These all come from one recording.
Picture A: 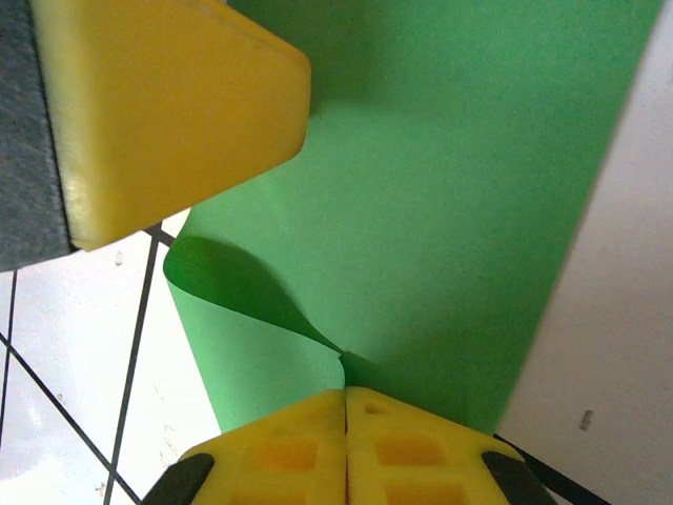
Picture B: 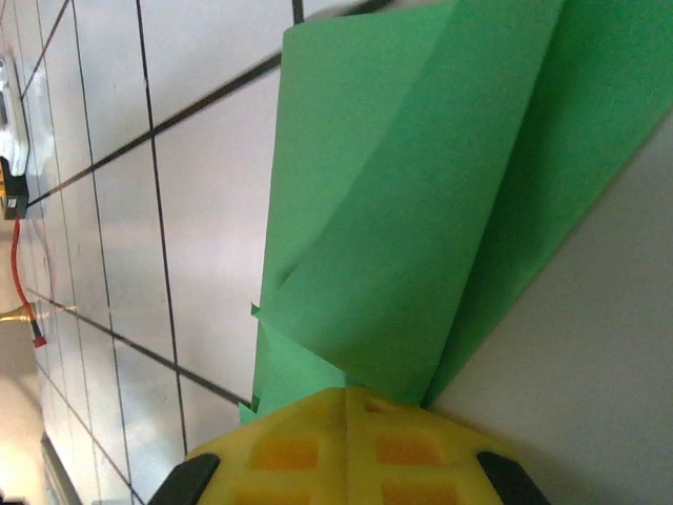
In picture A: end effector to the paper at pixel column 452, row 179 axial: 0.4 in.
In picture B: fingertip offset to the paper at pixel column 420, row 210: Right by 0.5 in, then up by 1.8 in, then forward by 0.1 in.
